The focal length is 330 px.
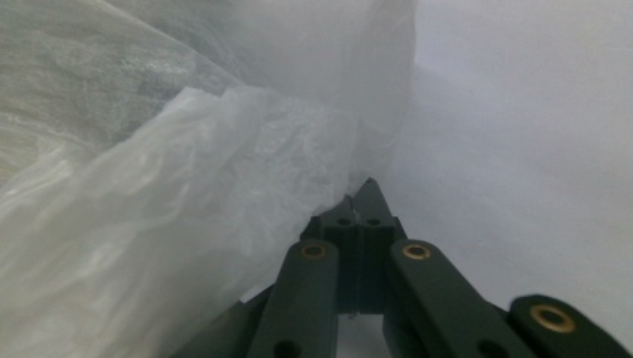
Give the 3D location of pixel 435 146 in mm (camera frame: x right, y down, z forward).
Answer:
(56, -15, 153)

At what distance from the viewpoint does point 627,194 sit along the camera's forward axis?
0.125 meters

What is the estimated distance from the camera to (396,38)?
17.4cm

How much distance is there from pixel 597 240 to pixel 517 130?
53mm

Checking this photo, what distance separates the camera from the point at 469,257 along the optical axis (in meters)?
0.129

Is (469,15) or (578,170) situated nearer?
(578,170)

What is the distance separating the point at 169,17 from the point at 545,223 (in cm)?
21.5

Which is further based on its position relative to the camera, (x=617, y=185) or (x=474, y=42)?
(x=474, y=42)

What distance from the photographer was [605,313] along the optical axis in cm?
11.1

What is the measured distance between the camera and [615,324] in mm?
109

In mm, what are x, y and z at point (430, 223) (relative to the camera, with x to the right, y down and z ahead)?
(49, 19, 138)

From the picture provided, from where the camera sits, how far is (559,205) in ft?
0.425

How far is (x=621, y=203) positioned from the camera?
4.90 inches

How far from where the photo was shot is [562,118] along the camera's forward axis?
143 millimetres

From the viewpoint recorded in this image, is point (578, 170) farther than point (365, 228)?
Yes

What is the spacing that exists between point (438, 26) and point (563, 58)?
6.3cm

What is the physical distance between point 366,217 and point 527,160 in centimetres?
9.5
